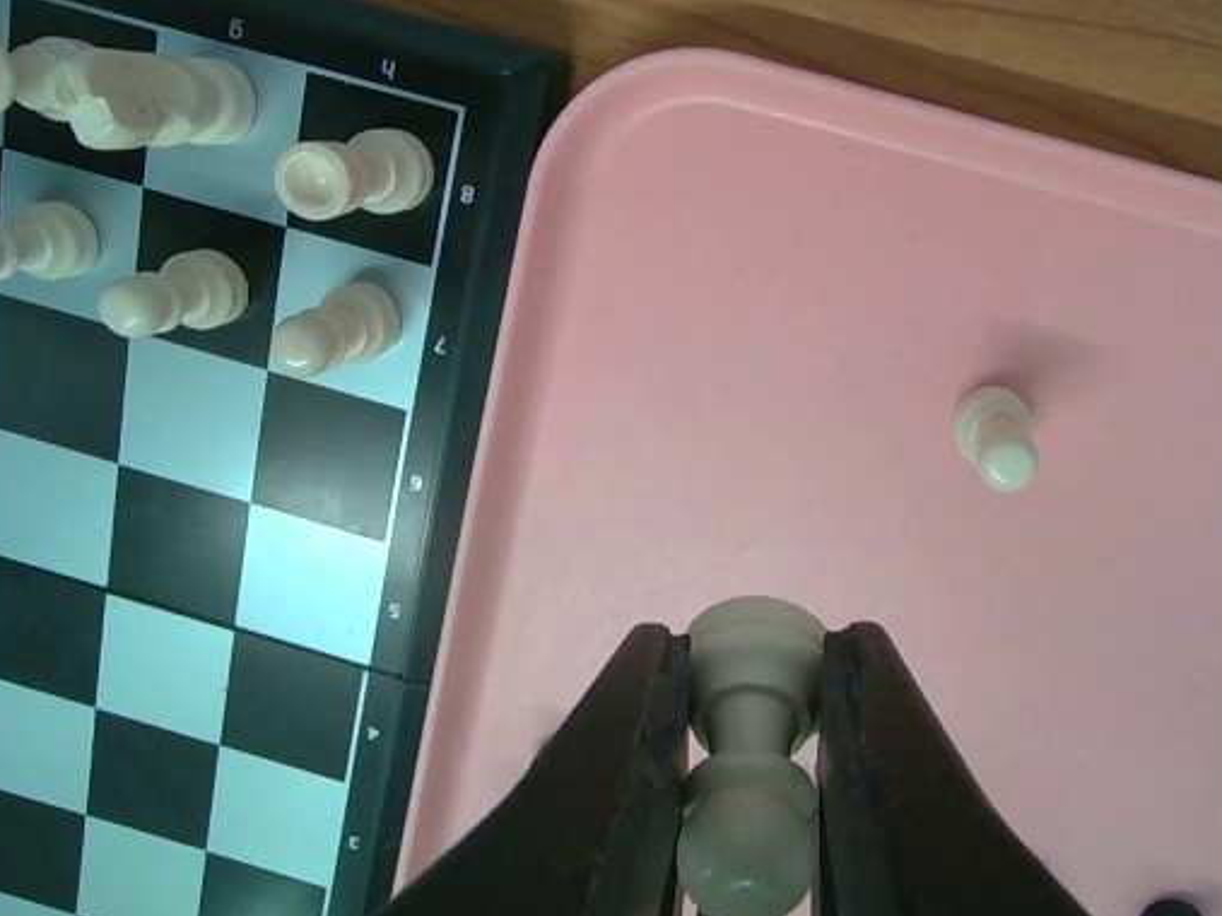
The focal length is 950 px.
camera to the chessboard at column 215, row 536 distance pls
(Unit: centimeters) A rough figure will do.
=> 21 centimeters.
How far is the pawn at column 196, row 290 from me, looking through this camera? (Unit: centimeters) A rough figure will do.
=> 18 centimeters.
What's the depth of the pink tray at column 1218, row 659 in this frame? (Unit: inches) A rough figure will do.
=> 8 inches.
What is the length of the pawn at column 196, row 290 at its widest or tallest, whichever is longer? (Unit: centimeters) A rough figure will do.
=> 3 centimeters.
